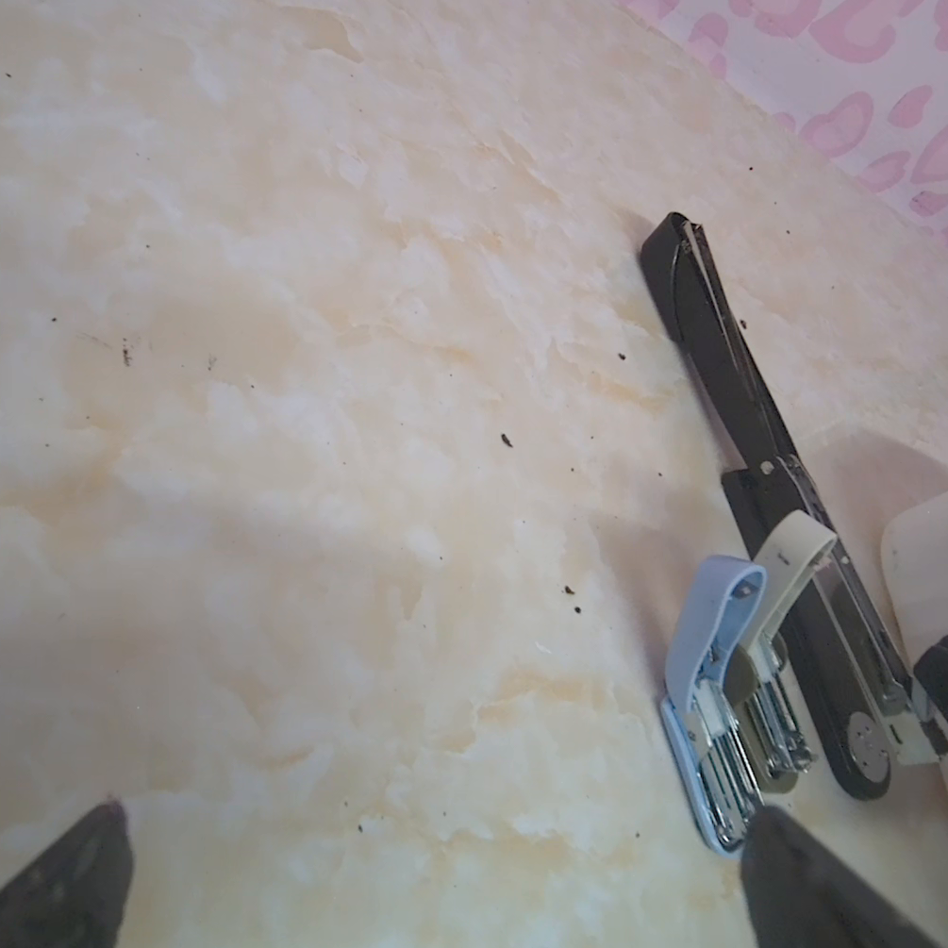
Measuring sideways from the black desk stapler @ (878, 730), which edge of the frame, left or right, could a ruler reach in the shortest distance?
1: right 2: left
1: right
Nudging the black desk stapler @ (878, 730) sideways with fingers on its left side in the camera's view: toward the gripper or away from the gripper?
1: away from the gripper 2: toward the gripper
1: away from the gripper
